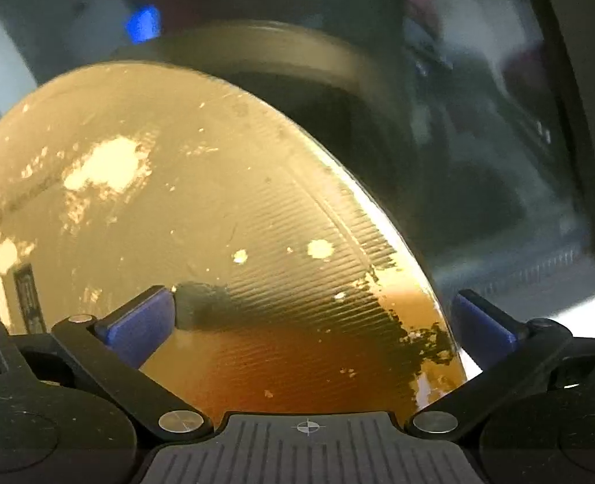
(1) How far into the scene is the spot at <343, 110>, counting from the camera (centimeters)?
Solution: That's 23 cm.
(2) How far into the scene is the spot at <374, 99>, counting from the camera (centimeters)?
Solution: That's 22 cm.
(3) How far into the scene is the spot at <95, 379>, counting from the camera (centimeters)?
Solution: That's 7 cm.
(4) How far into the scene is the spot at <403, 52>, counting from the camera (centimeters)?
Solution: That's 21 cm.
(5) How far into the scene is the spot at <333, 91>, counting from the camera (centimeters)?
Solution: That's 23 cm.
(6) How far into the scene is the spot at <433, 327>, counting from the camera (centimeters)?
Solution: That's 11 cm.
